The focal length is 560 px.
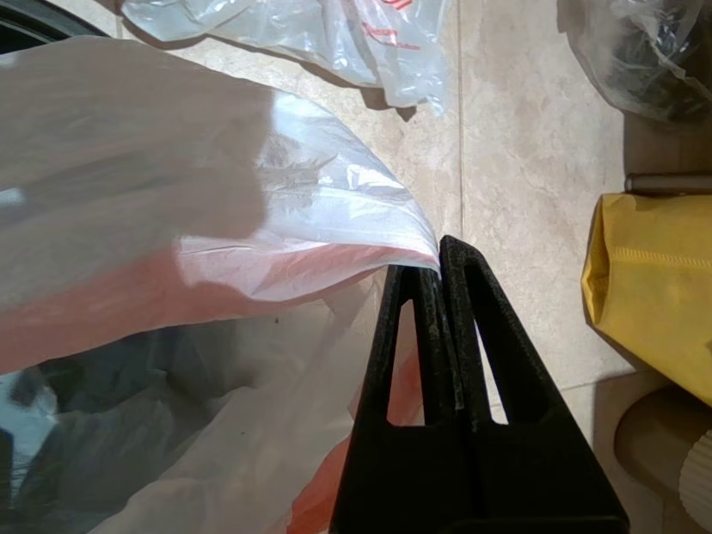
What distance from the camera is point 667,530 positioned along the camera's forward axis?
2.370ft

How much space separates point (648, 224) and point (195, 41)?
1.487 feet

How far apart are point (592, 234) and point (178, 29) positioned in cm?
46.7

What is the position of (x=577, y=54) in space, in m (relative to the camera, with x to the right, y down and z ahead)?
(0.238, -0.229, 0.584)

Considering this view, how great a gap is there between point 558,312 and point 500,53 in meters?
0.286

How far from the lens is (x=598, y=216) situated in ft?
2.012

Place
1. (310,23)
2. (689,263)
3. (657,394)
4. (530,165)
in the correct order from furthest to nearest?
(657,394), (530,165), (689,263), (310,23)

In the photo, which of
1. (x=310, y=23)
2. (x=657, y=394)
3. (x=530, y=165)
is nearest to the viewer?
(x=310, y=23)

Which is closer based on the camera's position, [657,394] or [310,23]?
[310,23]

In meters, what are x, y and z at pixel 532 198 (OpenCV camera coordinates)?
(0.189, -0.074, 0.586)

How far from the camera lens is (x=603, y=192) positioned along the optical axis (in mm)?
617

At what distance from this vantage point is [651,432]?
2.063ft

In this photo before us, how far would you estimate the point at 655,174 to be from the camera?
61.0 centimetres

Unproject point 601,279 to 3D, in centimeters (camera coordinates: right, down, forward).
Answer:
(27.7, 1.4, 61.1)

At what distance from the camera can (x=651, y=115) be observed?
0.590m

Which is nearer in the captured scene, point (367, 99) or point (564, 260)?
point (367, 99)

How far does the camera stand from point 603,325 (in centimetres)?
60.6

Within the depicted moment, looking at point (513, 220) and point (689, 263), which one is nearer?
point (689, 263)

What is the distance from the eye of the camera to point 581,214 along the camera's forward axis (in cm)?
61.0

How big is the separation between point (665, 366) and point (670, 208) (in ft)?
0.558

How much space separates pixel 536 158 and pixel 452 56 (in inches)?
5.49

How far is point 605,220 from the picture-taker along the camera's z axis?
1.960 ft

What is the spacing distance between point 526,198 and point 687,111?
0.199m
